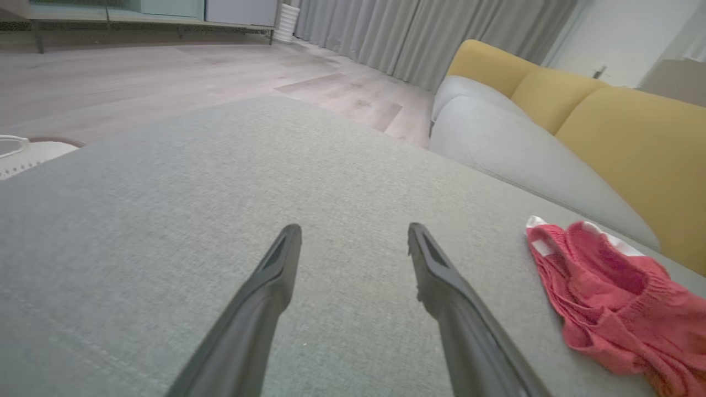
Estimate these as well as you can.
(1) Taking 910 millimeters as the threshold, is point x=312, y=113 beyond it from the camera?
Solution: no
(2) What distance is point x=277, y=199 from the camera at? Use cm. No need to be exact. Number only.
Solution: 24
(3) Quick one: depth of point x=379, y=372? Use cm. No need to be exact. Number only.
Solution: 16
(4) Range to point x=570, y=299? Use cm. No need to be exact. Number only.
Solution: 23
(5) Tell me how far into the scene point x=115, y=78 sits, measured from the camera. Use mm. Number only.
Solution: 1132
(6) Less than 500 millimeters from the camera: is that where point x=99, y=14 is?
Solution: no
